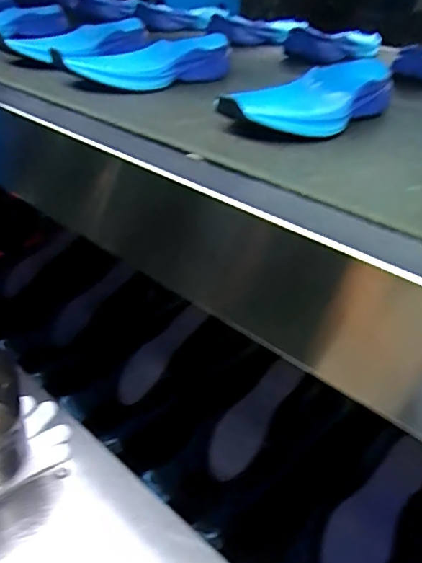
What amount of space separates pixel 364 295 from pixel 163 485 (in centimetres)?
39.8

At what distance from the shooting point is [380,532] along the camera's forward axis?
60.7 centimetres

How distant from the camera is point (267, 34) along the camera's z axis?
99.6cm

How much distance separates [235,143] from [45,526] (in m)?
0.47

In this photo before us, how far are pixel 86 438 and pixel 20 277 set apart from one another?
1.635ft

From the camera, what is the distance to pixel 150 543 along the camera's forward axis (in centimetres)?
55.1

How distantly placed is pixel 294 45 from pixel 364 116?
1.193ft

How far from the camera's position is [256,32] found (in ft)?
3.20

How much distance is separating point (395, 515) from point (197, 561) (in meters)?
0.26

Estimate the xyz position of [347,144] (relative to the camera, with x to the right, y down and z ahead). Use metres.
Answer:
(0.129, -0.130, 0.482)

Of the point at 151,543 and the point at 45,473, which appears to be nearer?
the point at 151,543

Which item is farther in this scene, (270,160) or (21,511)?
(21,511)

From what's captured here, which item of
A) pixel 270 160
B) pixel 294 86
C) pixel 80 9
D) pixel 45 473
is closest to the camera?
pixel 270 160

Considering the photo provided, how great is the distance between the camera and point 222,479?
26.81 inches

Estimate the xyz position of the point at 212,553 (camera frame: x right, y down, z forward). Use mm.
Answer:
(1, 303, 547)

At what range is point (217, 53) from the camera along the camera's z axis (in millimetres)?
670

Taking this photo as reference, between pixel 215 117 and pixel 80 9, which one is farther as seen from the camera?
pixel 80 9

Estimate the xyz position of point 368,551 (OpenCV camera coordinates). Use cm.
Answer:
(18.7, 32.2, 59.4)

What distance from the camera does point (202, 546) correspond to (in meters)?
0.55

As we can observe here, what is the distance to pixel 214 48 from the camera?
66.6cm

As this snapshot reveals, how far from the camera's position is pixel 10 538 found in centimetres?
54.9

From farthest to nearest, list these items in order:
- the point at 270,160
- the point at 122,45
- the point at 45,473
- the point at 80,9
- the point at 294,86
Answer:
1. the point at 80,9
2. the point at 122,45
3. the point at 45,473
4. the point at 294,86
5. the point at 270,160

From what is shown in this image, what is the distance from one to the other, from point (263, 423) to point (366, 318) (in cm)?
22.2
